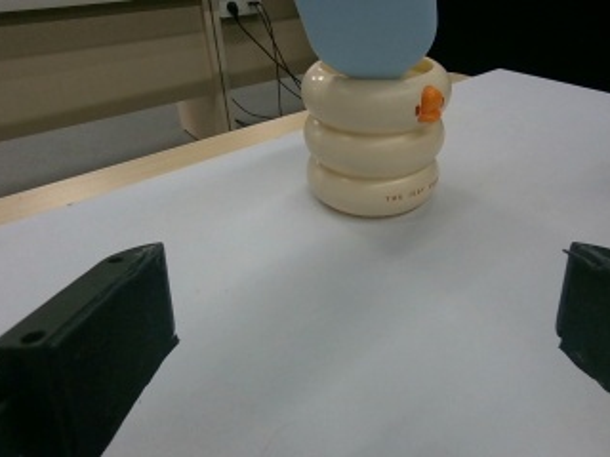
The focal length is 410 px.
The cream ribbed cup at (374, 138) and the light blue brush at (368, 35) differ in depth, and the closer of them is the light blue brush.
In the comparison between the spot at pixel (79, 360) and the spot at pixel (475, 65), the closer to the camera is the spot at pixel (79, 360).
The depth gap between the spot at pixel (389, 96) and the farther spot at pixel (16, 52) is one hundred six centimetres.
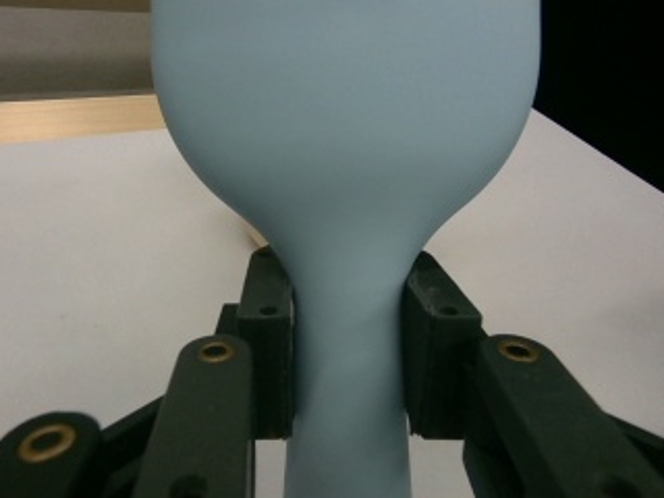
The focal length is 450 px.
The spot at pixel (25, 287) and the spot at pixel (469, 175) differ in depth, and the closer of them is the spot at pixel (469, 175).
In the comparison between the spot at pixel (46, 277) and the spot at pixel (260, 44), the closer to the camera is the spot at pixel (260, 44).
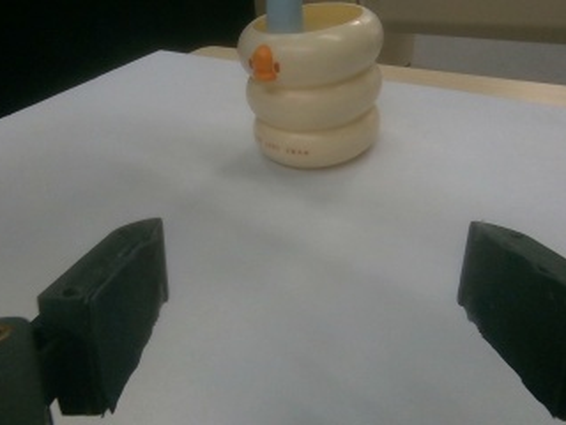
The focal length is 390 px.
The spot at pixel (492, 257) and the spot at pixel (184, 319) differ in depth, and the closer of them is the spot at pixel (492, 257).
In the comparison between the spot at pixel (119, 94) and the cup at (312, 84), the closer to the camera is the cup at (312, 84).
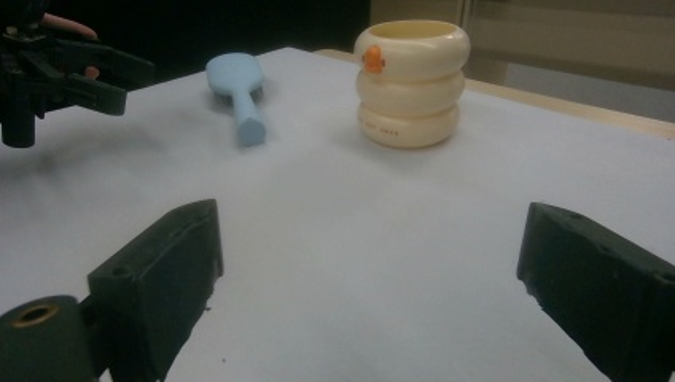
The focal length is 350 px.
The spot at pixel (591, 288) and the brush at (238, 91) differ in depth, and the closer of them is the spot at pixel (591, 288).
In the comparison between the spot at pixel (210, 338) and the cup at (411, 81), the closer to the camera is the spot at pixel (210, 338).
